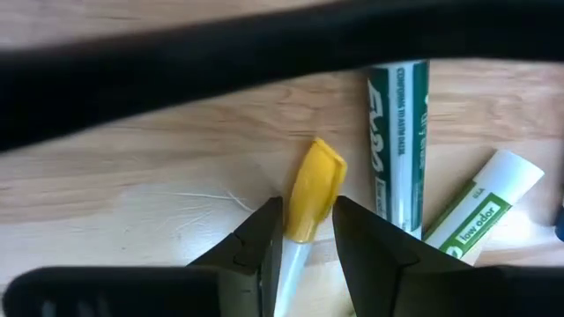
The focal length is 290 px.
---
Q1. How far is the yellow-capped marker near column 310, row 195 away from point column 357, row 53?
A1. about 4.9 centimetres

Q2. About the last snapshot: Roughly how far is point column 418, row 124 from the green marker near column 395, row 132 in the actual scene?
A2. about 0.7 centimetres

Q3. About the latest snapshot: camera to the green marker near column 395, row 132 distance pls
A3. about 8.9 centimetres

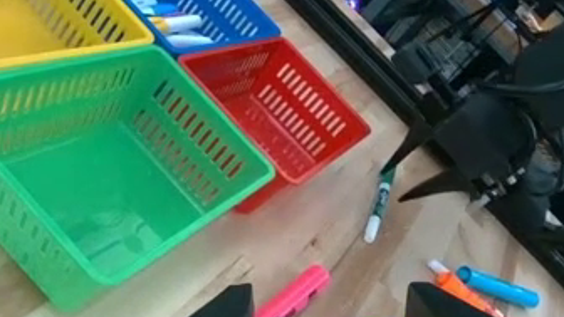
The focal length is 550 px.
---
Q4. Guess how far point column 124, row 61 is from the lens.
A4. about 32.6 centimetres

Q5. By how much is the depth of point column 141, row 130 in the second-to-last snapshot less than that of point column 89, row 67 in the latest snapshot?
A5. 22.3 centimetres

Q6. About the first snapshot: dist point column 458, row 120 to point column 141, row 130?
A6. about 11.3 centimetres

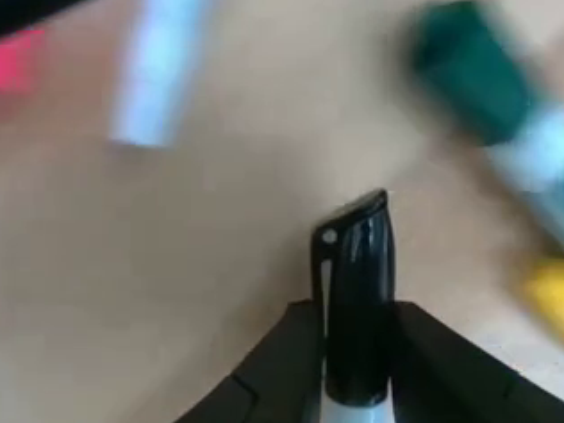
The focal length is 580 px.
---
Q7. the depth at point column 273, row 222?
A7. about 11.0 centimetres

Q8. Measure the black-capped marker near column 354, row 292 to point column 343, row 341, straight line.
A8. about 0.9 centimetres

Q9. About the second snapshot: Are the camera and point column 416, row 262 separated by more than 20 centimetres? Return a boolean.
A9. true

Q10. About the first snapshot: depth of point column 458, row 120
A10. about 11.1 centimetres

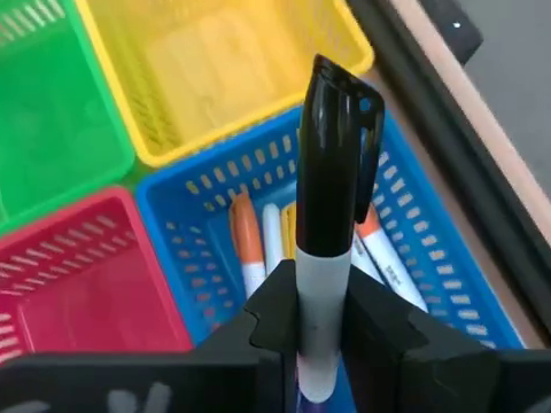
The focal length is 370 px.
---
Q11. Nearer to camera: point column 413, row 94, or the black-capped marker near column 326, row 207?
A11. the black-capped marker near column 326, row 207

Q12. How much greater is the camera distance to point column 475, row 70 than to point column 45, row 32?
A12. about 87.4 centimetres

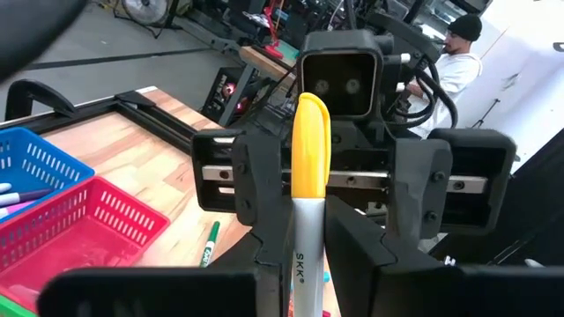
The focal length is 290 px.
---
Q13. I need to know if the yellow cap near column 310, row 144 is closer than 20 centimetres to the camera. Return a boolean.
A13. true

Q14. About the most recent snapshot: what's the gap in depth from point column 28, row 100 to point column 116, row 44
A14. about 245.1 centimetres

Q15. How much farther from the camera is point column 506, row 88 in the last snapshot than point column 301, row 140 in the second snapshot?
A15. 310.9 centimetres

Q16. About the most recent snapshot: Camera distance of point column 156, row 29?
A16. about 388.6 centimetres

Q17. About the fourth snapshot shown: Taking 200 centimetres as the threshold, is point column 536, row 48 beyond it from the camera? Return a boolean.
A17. false

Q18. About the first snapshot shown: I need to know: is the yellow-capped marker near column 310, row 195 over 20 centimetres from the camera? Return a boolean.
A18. false

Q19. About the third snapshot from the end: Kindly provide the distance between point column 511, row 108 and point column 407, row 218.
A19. about 3.0 centimetres

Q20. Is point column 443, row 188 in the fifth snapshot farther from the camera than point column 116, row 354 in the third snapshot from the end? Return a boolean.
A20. true

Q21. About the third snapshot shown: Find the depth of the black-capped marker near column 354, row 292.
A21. about 9.5 centimetres

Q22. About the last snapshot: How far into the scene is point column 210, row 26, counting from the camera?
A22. about 467.6 centimetres

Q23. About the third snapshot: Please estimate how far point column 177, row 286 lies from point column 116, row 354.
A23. about 1.6 centimetres

